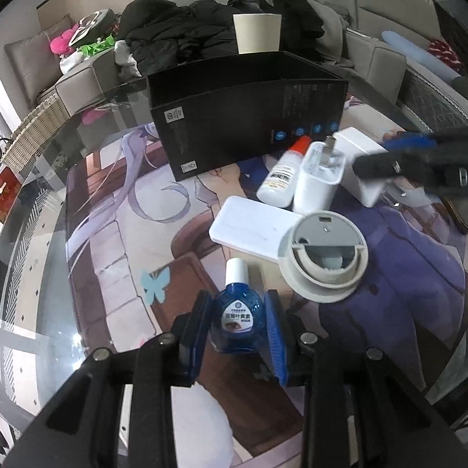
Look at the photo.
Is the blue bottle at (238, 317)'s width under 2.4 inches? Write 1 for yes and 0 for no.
1
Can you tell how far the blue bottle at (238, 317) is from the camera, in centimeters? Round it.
11 centimeters
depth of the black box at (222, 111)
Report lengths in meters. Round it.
0.14 meters
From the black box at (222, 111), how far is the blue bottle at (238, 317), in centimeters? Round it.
14 centimeters
